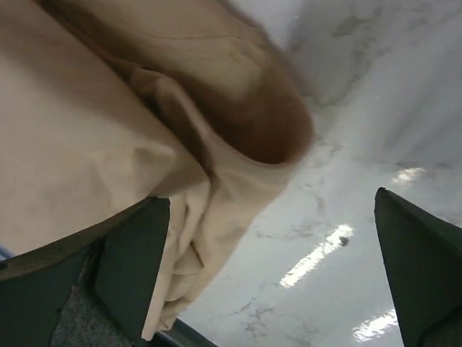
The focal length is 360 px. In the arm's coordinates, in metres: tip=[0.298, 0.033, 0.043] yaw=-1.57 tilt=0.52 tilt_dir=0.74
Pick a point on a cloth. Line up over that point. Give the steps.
Cloth: pixel (249, 116)
Spot straight below the gripper: (281, 185)
Offset right in the image ≈ -0.019 m
Offset up in the image ≈ 0.026 m
Image right, in the arm's axes = (cos(yaw), sin(yaw)) = (cos(-1.57), sin(-1.57)) = (0.001, -1.000)
Image up, in the arm's axes = (-sin(yaw), cos(yaw)) = (1.000, 0.001)
Move = offset right · image right + offset up · image up = -0.019 · (0.001, -1.000) + 0.026 · (1.000, 0.001) = (0.026, 0.019) m
New position = tip + move = (0.298, 0.033) + (0.026, 0.019) = (0.324, 0.052) m
Distance to move = √(0.026² + 0.019²) = 0.032 m
Lined up to begin with (within 0.02 m)? 0.032 ≥ 0.02, so no
